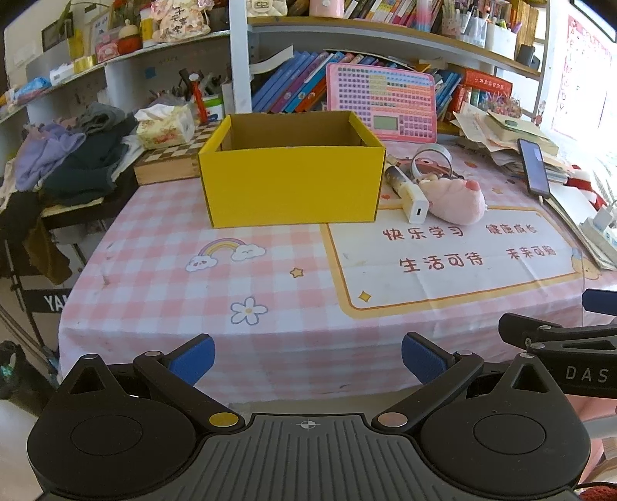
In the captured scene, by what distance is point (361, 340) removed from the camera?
0.966 feet

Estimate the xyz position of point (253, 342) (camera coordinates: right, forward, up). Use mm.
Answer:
(-57, 284, -77)

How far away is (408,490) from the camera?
0.125 ft

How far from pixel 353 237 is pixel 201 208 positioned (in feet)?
0.828

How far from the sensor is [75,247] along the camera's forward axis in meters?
0.923

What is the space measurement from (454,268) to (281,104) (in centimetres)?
65.5

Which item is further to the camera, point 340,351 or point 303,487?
point 340,351

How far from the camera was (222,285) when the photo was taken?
1.071ft

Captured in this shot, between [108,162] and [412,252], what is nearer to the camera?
[412,252]

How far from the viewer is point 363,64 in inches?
24.87

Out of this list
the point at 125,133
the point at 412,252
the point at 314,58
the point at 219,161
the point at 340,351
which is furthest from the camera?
the point at 314,58

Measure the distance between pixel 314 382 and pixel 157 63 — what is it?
3.586 feet

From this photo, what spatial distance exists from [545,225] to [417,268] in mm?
379

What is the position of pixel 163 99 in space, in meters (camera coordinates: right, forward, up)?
(-0.407, 0.629, 0.463)

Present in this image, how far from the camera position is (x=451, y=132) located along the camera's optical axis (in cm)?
73.2

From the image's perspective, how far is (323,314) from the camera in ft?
0.984

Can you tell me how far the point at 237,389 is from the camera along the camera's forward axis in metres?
0.333

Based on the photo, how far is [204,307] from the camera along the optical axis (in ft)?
0.993

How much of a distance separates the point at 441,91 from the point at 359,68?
286mm

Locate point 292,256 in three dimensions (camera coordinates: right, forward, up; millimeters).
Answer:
(-21, 363, 12)

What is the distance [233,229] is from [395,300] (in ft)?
0.797

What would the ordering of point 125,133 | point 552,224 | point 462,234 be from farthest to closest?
1. point 125,133
2. point 552,224
3. point 462,234
